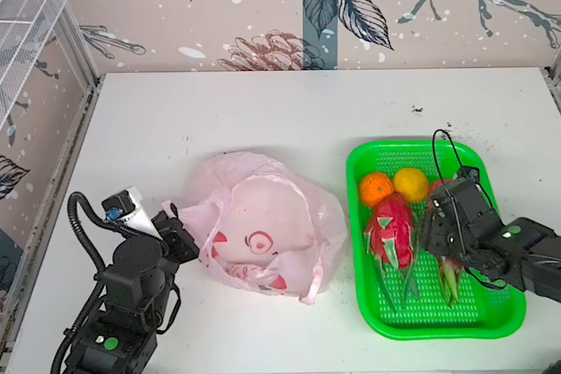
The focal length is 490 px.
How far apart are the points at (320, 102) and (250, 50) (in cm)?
22.6
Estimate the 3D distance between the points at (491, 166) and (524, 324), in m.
0.395
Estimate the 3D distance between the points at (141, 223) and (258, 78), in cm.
63.6
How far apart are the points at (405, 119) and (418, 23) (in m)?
0.239
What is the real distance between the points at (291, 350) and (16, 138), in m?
0.678
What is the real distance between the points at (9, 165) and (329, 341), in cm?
69.6
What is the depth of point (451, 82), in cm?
123.4
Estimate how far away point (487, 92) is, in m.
1.229
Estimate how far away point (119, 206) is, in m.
0.669
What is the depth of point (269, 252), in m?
0.931
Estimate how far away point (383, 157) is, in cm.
99.7
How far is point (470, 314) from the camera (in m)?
0.856
